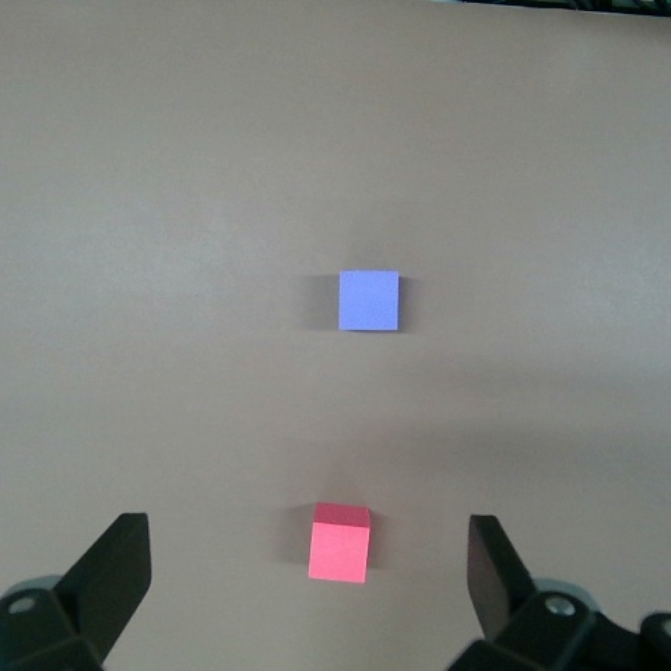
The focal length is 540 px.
Does the red-pink cube at (x=341, y=545) fit in 3.5 cm of space side to side?
no
If I drew a straight line from the red-pink cube at (x=341, y=545) to the purple-blue cube at (x=366, y=302), how long would it be? Round it. Tell me briefly.
It's about 26 cm.
Depth of the red-pink cube at (x=341, y=545) from the viewer? Round it. Tell me briefly.
Its depth is about 57 cm.
